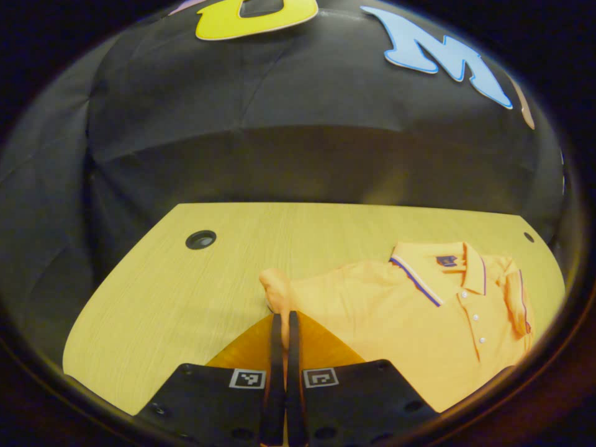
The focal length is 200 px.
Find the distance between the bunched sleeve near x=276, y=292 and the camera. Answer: 15.0 centimeters
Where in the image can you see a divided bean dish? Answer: divided bean dish not found
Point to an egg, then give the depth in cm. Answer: egg not visible
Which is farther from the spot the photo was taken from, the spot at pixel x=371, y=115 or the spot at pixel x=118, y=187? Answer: the spot at pixel x=118, y=187
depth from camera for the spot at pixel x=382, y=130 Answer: 30.8 centimeters
